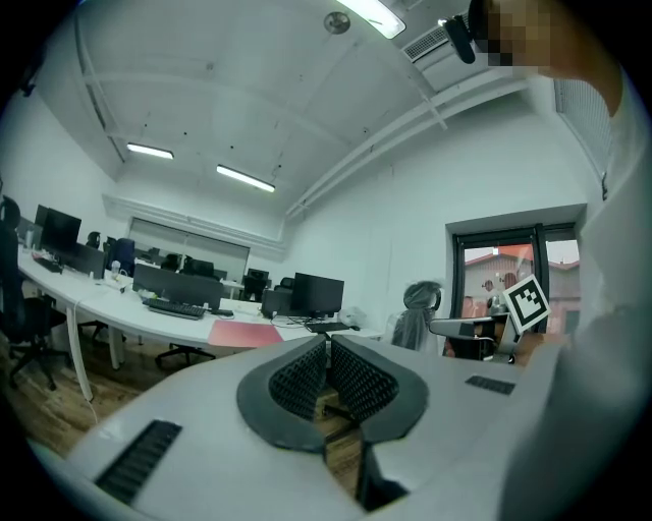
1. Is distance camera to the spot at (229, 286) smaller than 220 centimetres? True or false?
false
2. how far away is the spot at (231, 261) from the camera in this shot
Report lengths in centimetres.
387 centimetres
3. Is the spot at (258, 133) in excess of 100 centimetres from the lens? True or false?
true
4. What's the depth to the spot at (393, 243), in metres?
1.56 metres
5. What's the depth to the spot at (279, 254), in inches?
178 inches
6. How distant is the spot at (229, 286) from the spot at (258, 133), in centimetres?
319 centimetres
